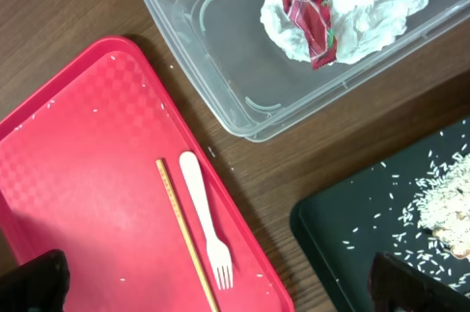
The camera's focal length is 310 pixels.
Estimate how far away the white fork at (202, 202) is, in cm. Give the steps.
Physical size ≈ 16.5 cm
Edge pixels: (187, 151), (229, 287)
Size in pixels = √((229 − 187)² + (287 − 151)²) = 142 px
Depth = focal length × physical size / size in pixels = 310 × 16.5 / 142 = 36.0 cm
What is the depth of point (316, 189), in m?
0.34
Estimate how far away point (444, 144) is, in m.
0.31
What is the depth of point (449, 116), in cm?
30.6
